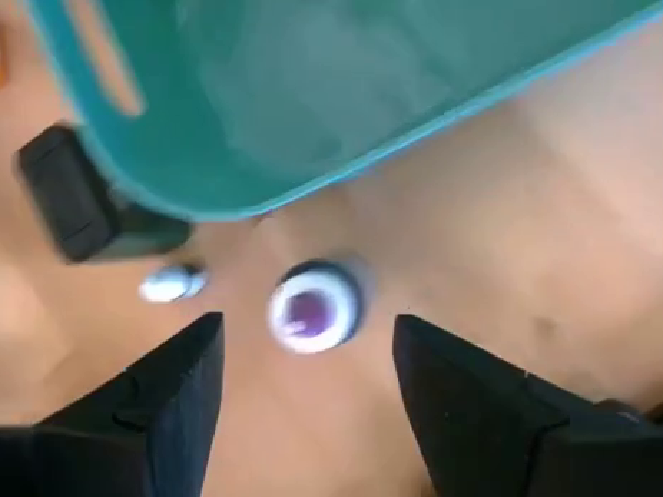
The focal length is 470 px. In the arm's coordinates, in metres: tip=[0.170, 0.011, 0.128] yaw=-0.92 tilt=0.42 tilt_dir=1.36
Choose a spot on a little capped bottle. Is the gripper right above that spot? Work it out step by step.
Little capped bottle: at (314, 307)
Going straight down, the gripper lands at: (340, 306)
Gap right in the image ≈ -0.008 m
Gap up in the image ≈ 0.000 m
Image right, in the arm's axes = (cos(yaw), sin(yaw)) = (cos(-0.92), sin(-0.92)) = (0.606, -0.796)
Image up, in the arm's axes = (-sin(yaw), cos(yaw)) = (0.796, 0.606)
Move = gap right × image right + gap up × image up = -0.008 × (0.606, -0.796) + 0.000 × (0.796, 0.606) = (-0.005, 0.006) m
Goal = tip + move = (0.170, 0.011) + (-0.005, 0.006) = (0.165, 0.017) m
Length of the move = √((-0.005)² + 0.006²) = 0.008 m
Lined up (within 0.02 m)? 0.008 < 0.02, so yes
